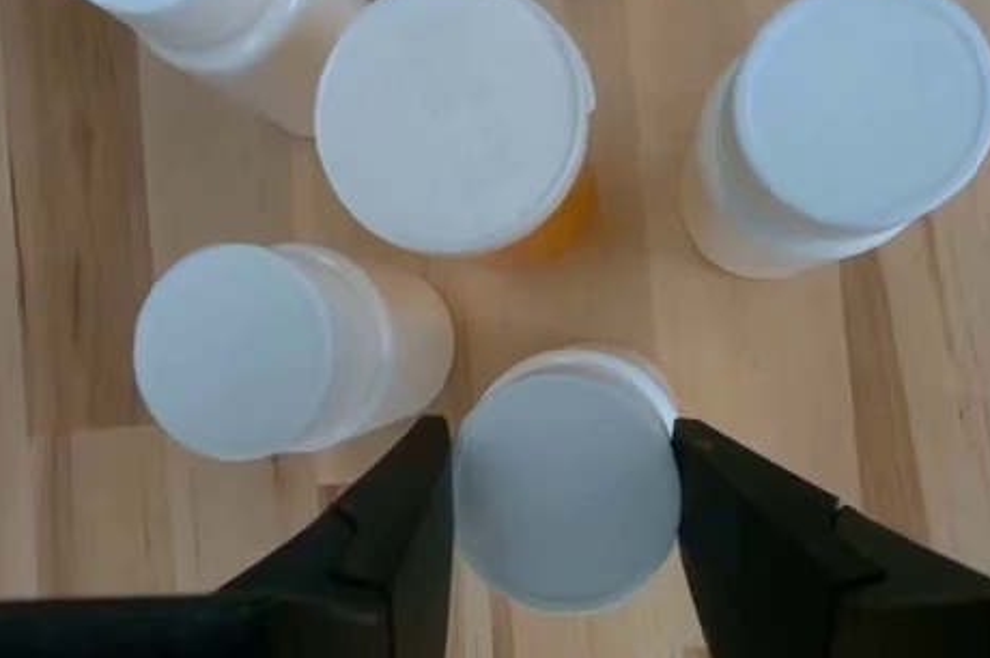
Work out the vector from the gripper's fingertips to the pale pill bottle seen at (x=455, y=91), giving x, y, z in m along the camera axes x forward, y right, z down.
[-0.003, -0.019, -0.055]
